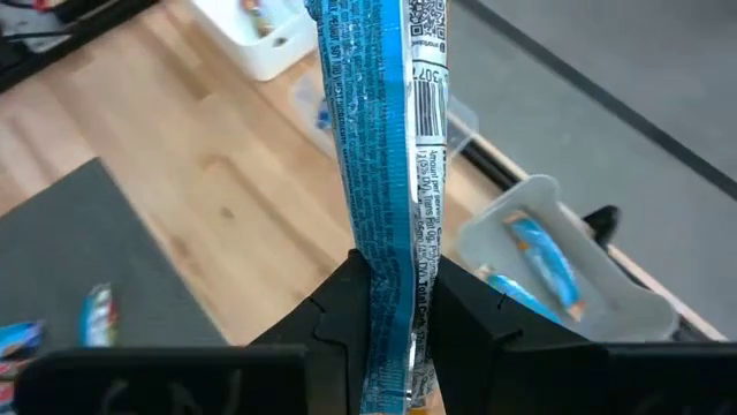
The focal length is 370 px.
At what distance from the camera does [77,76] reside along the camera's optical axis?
0.54 meters

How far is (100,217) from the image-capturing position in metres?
0.46

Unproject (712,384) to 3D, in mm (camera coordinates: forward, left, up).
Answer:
(36, -33, -17)

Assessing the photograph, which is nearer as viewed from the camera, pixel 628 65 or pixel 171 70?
pixel 171 70

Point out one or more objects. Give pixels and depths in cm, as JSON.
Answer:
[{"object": "blue granola bar", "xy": [386, 173], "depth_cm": 8.6}]

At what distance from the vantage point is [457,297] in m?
0.08

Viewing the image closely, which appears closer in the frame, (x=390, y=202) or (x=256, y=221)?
(x=390, y=202)

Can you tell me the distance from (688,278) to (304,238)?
146.7 cm

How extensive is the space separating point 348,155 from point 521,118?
5.244 ft

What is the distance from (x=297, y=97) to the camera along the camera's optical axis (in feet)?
1.75

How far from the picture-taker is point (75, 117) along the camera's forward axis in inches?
20.38

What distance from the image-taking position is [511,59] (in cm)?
162.5

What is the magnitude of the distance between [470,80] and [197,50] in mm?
1266

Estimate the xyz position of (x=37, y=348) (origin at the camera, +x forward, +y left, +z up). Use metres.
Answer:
(0.407, 0.359, -0.157)

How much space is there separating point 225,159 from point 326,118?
0.477 feet

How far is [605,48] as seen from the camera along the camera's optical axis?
1.65 meters

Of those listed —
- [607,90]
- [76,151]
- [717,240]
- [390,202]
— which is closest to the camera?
[390,202]

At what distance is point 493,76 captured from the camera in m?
1.59
